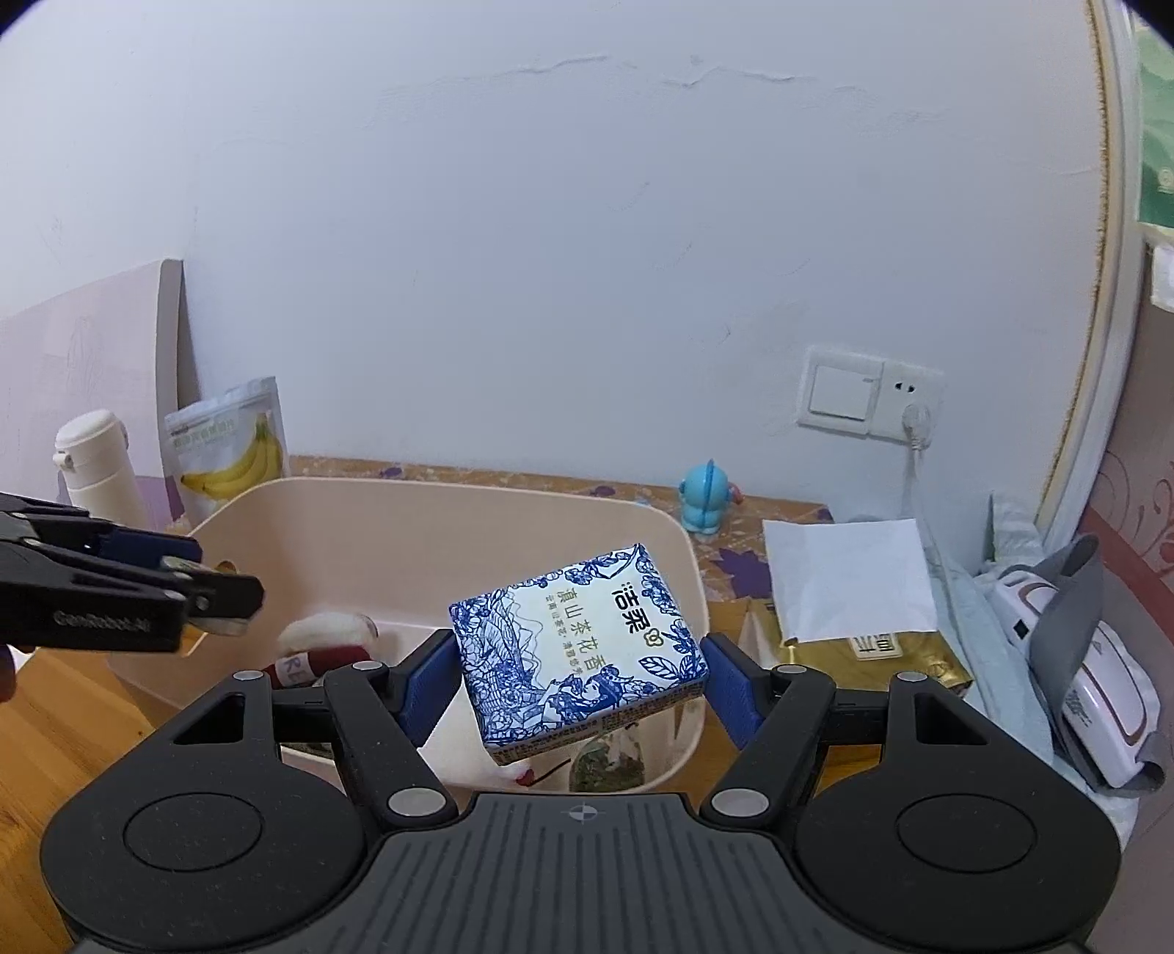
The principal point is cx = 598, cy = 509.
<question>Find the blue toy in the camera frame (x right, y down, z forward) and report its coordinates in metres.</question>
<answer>[0.113, -0.022, 0.494]</answer>
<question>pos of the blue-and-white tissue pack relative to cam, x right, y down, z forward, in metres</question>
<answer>[0.001, 0.031, 0.126]</answer>
